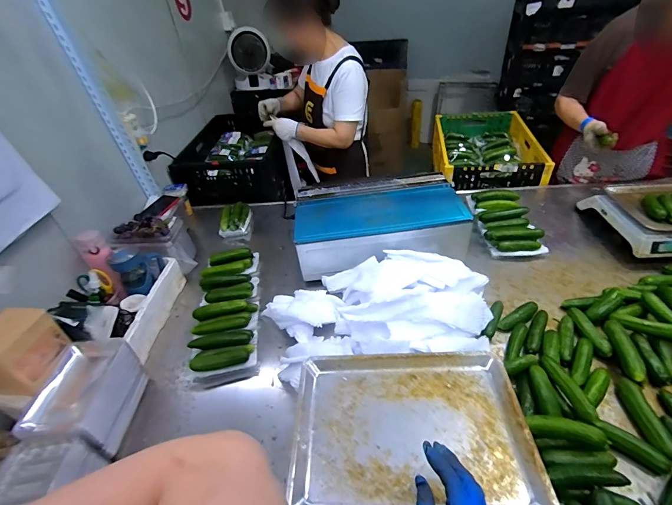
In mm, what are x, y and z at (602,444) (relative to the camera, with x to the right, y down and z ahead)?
(452, 326, 572)

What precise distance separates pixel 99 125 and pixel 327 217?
0.752 m

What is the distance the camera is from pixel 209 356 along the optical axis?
2.647 ft

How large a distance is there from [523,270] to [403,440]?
27.51 inches

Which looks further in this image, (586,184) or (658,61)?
(586,184)

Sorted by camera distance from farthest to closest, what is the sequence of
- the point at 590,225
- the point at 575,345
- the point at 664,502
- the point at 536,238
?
the point at 590,225 → the point at 536,238 → the point at 575,345 → the point at 664,502

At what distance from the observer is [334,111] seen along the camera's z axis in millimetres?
1389

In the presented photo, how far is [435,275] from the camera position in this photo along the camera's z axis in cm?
82.7

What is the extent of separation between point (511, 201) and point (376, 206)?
1.780ft

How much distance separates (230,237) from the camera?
4.114 ft

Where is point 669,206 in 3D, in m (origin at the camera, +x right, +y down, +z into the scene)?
(0.952, -0.132, 0.961)

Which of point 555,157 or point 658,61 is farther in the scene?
point 555,157

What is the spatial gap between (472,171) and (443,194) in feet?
1.540

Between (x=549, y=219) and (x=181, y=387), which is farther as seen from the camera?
(x=549, y=219)

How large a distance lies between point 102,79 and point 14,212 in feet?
1.794

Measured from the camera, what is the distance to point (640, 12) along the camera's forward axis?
101.3 centimetres

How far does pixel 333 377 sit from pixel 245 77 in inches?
80.98

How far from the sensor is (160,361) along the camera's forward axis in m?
0.886

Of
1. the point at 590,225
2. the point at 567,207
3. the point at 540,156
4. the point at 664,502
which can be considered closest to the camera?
the point at 664,502

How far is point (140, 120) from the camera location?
1.145 metres

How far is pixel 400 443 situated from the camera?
49.7 centimetres

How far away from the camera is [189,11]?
167.8 cm

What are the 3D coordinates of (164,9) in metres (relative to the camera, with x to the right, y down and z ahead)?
(-0.746, -1.053, 1.460)
